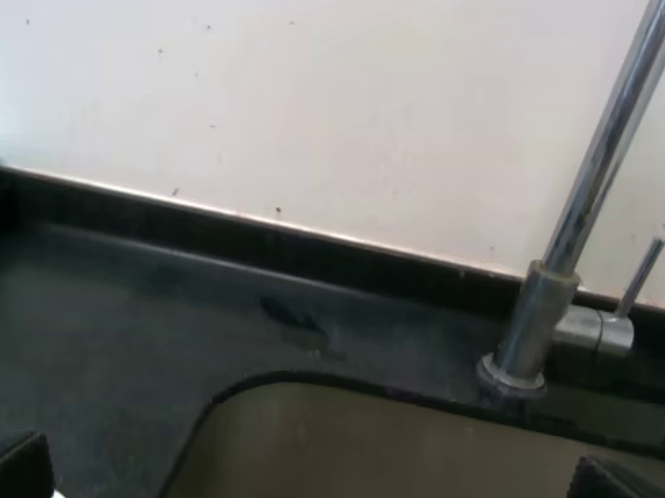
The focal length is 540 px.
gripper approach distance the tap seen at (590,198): 10 inches
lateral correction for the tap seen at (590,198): right: 7 inches
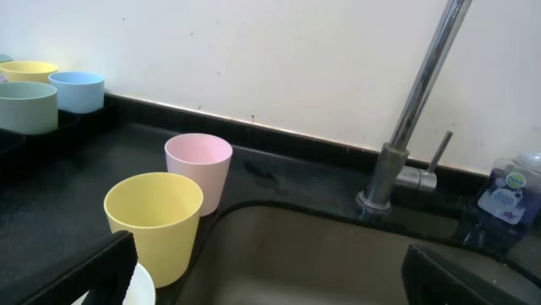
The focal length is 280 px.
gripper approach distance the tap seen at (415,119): 11 inches
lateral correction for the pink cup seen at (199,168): left: 3 inches
